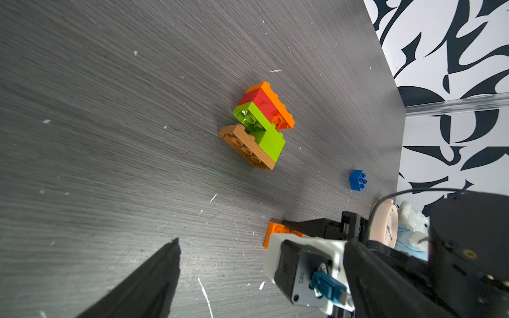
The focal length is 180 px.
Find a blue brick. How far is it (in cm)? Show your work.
Pixel: (356, 180)
Edges: (355, 170), (360, 190)
Size in the image = √((360 - 355)² + (190 - 170)²) = 21 px
True size ≈ 4.3 cm
Distance = focal length · true size / size in the image = 180 · 4.3 / 21 = 36.9 cm
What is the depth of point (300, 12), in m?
0.28
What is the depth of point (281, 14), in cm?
25.3
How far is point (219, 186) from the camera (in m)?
0.19
